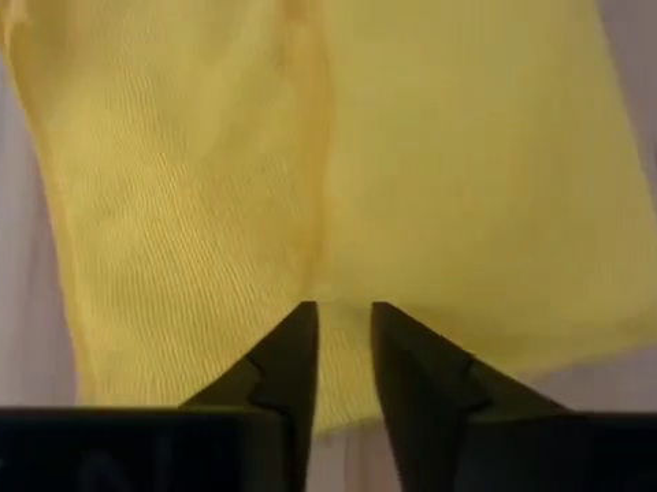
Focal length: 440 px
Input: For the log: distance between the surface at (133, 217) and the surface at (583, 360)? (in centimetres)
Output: I'd say 14.6 cm.
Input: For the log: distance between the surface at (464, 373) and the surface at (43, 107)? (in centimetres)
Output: I'd say 16.2 cm.
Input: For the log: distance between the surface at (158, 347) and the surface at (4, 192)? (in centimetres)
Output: I'd say 10.7 cm.
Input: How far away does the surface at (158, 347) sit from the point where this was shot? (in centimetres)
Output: Maybe 13.9 cm.
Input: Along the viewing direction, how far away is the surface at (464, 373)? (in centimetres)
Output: 7.0 cm, roughly.
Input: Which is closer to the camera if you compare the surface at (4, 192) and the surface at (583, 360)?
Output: The surface at (583, 360).
